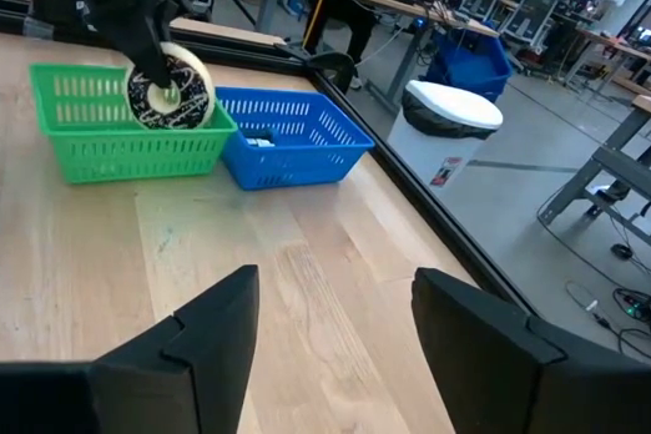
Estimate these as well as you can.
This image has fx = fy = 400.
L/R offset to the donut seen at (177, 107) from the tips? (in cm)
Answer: Laterally, the donut seen at (177, 107) lies away from the gripper tips by 11.8 cm left.
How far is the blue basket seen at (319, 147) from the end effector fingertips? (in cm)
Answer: The distance separating the blue basket seen at (319, 147) from the fingertips is 28.8 cm.
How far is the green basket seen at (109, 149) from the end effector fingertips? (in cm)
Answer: From the end effector fingertips to the green basket seen at (109, 149) it is 27.4 cm.
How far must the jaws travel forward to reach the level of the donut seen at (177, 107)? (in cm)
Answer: Only counting the approach direction, the donut seen at (177, 107) is forward of the fingertip plane by 27.7 cm.
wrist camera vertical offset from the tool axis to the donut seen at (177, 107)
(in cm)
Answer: In the eye-in-hand camera, the up/down gap between the gripper's aim and the donut seen at (177, 107) is 1.6 cm up.
